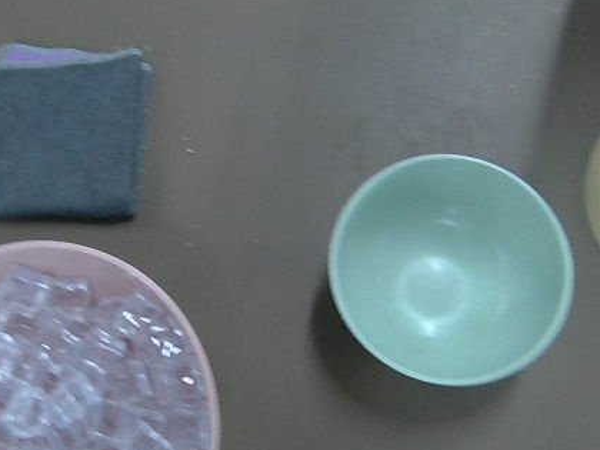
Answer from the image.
[request] Judging by the image, how wide do you think the pale-green bowl is?
[reply] approx. 13.5 cm
[request] What's the distance from my viewpoint to the pale-green bowl?
[reply] approx. 42.3 cm
